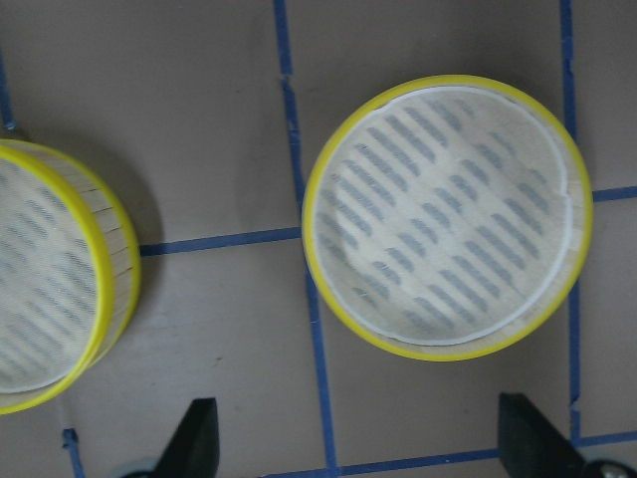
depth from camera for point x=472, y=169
0.379 m
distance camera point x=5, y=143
0.363 m
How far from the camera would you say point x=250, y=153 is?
0.398 m
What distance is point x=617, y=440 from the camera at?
0.443 m
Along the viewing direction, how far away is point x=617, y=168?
0.402 m
